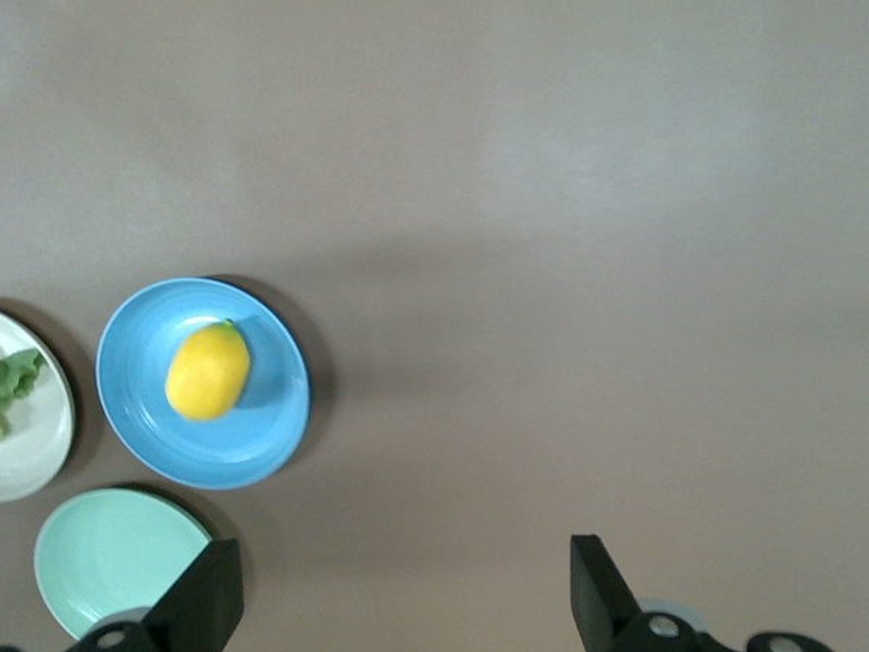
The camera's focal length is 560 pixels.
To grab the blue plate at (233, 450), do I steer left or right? Left.
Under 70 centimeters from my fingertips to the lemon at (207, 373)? Yes.
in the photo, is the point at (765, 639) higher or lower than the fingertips Lower.
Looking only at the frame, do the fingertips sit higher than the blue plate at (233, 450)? No.
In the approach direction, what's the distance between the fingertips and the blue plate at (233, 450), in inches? Approx. 14.4 inches.
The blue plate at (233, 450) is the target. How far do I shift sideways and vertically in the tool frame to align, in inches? Left by 7.4 inches, down by 3.5 inches.
